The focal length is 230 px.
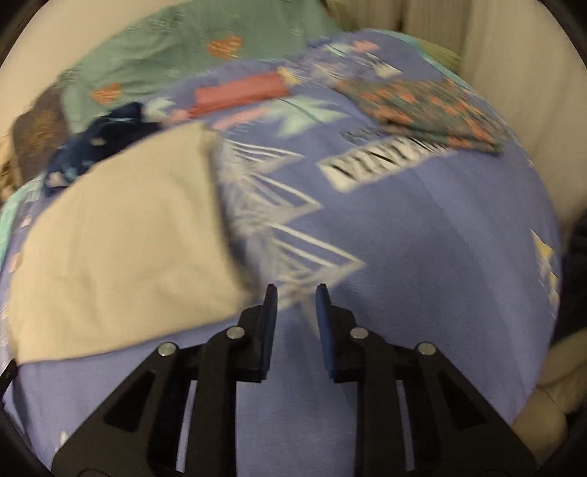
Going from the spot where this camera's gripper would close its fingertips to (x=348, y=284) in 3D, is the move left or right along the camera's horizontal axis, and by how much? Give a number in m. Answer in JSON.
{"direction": "right", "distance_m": 0.035}

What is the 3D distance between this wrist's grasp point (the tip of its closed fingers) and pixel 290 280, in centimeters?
1.9

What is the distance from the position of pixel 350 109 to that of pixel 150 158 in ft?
0.877

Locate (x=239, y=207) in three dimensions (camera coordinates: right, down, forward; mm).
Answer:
(-46, -21, 183)

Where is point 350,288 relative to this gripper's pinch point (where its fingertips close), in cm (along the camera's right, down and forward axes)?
(3.6, 0.0, 1.2)

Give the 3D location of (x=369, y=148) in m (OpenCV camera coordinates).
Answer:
(0.074, -0.082, 0.201)

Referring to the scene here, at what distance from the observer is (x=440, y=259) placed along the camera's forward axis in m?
0.146

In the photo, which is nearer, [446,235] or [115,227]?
[446,235]

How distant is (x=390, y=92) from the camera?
0.222m

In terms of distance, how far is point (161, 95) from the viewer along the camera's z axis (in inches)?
20.13

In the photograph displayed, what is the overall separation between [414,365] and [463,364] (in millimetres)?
98

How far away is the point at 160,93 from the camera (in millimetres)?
542

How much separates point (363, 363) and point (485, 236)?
0.593 ft

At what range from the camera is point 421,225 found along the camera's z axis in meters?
0.161

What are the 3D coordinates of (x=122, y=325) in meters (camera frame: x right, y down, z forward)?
(-0.135, 0.073, 0.127)

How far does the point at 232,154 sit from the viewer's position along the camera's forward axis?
223mm

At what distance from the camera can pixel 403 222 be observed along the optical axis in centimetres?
16.3

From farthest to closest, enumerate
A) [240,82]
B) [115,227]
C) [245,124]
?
[240,82] → [245,124] → [115,227]

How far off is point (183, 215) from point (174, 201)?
24 millimetres

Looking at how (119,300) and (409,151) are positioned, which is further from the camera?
(409,151)

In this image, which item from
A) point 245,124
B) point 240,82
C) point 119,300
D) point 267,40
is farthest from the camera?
point 267,40

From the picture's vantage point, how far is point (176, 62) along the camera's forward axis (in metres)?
0.674

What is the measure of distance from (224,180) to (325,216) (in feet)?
0.333

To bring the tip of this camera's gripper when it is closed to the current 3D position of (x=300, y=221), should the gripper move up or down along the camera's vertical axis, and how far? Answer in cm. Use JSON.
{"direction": "up", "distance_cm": 4.5}

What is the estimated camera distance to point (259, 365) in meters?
0.066
